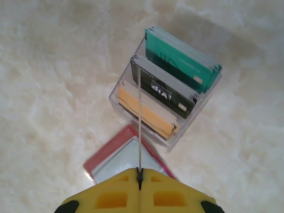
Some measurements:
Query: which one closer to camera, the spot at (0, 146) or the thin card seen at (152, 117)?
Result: The thin card seen at (152, 117)
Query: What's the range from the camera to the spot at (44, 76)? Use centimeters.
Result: About 34.7 centimeters
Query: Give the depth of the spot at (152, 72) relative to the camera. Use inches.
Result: About 8.8 inches
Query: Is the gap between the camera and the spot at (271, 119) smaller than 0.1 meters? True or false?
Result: False
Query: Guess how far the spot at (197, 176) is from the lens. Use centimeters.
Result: About 26.4 centimeters
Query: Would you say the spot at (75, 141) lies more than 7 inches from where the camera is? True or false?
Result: True
